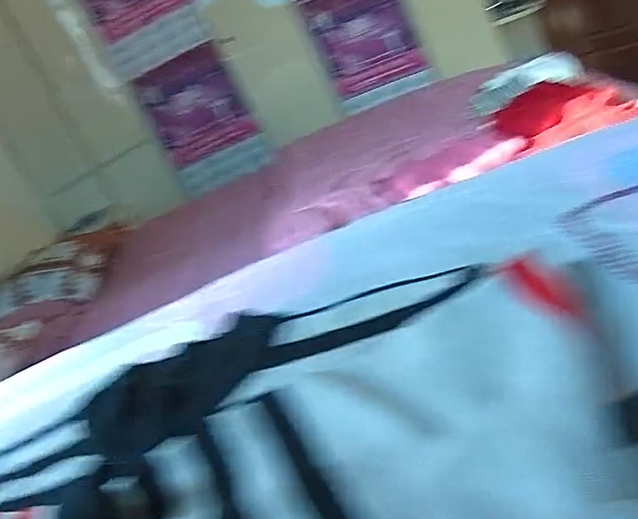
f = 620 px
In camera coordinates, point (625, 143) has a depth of 43.3 centimetres.
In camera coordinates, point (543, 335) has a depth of 27.0 centimetres.
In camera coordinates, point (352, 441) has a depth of 26.7 centimetres.
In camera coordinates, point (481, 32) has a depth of 250.3 centimetres.
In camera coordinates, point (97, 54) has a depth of 241.8 centimetres.
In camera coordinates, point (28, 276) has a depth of 179.6 centimetres.
